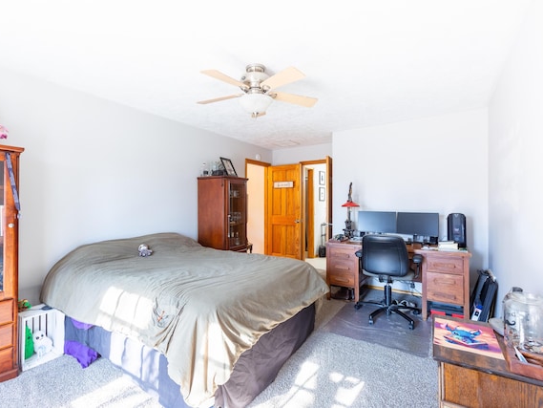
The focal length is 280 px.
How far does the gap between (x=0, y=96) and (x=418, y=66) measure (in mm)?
3540

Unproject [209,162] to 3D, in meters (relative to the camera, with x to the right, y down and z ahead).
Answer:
(-0.99, -0.65, 4.36)

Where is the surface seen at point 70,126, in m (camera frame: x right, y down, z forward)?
(-2.03, -0.78, 2.71)

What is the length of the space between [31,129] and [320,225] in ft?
18.3

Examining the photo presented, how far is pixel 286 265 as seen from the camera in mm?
2557

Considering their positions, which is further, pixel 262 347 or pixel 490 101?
pixel 490 101

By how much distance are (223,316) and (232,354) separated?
0.19 metres

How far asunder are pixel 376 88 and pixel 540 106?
147 centimetres

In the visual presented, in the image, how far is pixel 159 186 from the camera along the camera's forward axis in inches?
142

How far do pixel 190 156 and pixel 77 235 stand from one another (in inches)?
72.1

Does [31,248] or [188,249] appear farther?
[188,249]

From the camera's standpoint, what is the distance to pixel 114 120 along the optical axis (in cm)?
308

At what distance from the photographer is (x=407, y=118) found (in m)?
3.79

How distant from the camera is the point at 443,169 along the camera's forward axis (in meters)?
3.69

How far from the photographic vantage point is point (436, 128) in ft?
12.2

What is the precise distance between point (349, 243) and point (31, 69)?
3.76 meters

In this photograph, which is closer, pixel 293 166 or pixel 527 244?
pixel 527 244

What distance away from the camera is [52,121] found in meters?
2.58

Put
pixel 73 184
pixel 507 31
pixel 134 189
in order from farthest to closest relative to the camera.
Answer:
1. pixel 134 189
2. pixel 73 184
3. pixel 507 31

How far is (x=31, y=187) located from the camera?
2.44 m

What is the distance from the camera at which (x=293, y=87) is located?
106 inches

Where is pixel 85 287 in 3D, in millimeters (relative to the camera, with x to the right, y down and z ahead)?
(-1486, 663, 2148)

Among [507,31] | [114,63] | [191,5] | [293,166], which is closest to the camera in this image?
[191,5]
